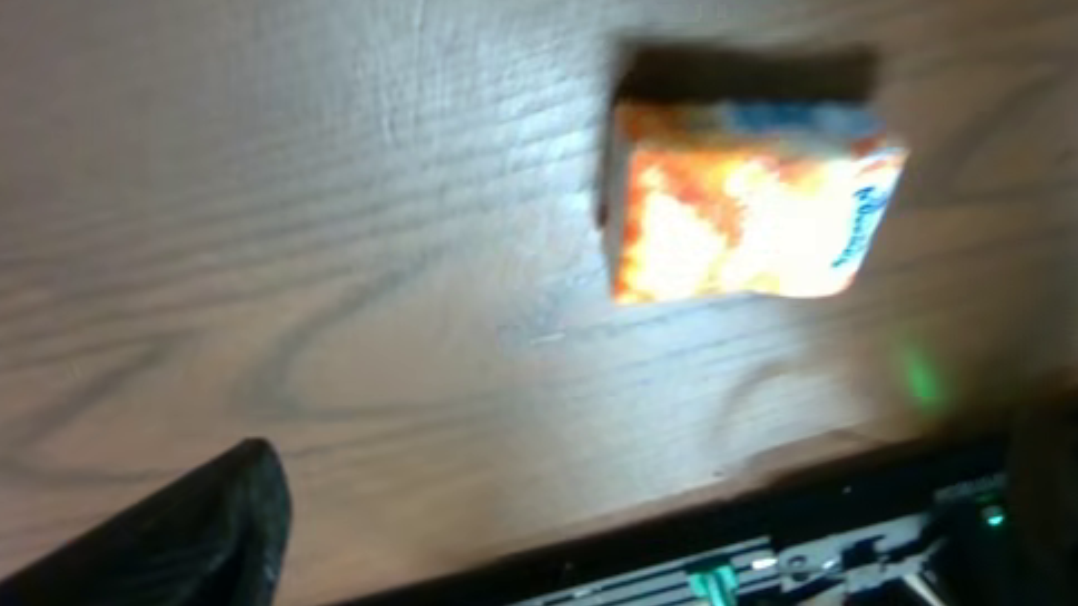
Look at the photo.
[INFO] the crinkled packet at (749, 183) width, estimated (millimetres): 53
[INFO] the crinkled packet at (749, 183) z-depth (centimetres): 18.7
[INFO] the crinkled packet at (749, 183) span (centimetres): 7.7
